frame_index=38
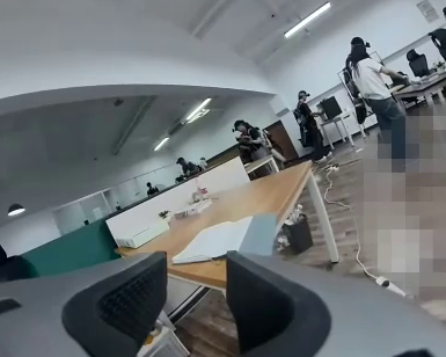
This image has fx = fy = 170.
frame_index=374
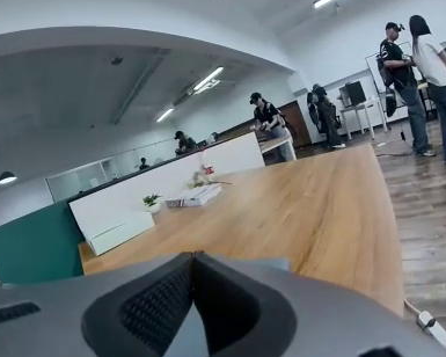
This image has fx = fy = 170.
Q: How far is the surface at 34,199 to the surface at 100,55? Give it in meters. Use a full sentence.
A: A string stretched from the surface at 34,199 to the surface at 100,55 would measure 4.101 m.
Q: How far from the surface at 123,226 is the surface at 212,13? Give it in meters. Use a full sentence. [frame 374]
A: Measured point to point, the surface at 212,13 and the surface at 123,226 are 2.890 m apart.
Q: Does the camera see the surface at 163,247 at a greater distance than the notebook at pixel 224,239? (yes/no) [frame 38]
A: yes
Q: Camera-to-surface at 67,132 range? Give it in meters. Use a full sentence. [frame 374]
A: The surface at 67,132 appears at a camera distance of 3.781 m.
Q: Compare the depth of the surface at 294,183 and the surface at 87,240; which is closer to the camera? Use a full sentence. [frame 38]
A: Of the surface at 87,240 and the surface at 294,183, the one nearer the lens is the surface at 294,183.
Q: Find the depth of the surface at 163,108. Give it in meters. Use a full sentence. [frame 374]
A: By my estimate, the surface at 163,108 is 5.172 m from the camera.
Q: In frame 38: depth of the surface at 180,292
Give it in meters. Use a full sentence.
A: By my estimate, the surface at 180,292 is 1.275 m from the camera.
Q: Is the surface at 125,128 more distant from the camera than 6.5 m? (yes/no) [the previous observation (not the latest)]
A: no
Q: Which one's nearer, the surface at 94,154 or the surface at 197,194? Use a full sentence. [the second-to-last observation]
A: Between the surface at 94,154 and the surface at 197,194, the one more in the foreground is the surface at 197,194.
